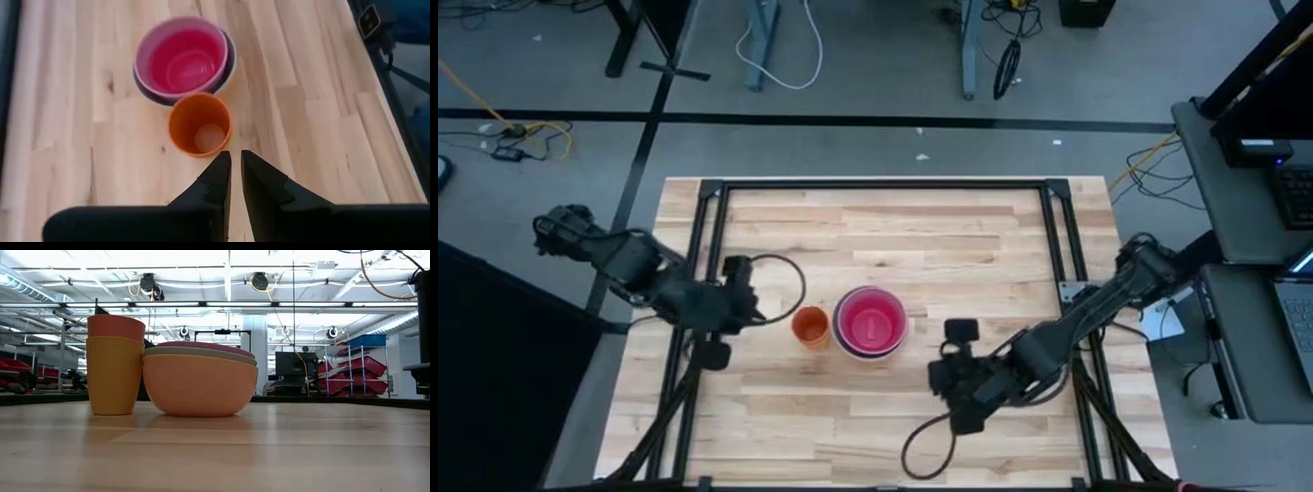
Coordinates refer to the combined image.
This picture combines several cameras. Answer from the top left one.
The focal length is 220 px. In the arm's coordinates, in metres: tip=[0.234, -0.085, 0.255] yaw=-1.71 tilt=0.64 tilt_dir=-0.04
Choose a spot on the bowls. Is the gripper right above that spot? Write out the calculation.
Bowls: pixel (183, 61)
Going straight down, the gripper lands at: (236, 179)
Error right in the picture ≈ -0.091 m
Error up in the picture ≈ 0.214 m
Picture right, in the arm's axes = (cos(yaw), sin(yaw)) = (cos(-1.71), sin(-1.71)) = (-0.139, -0.990)
Picture up, in the arm's axes = (-sin(yaw), cos(yaw)) = (0.990, -0.139)
Move = error right · picture right + error up · picture up = -0.091 · (-0.139, -0.990) + 0.214 · (0.990, -0.139) = (0.225, 0.060) m
New position = tip + move = (0.234, -0.085) + (0.225, 0.060) = (0.459, -0.025) m
Distance to move = √(0.225² + 0.060²) = 0.233 m
Lined up (within 0.02 m)? 0.233 ≥ 0.02, so no
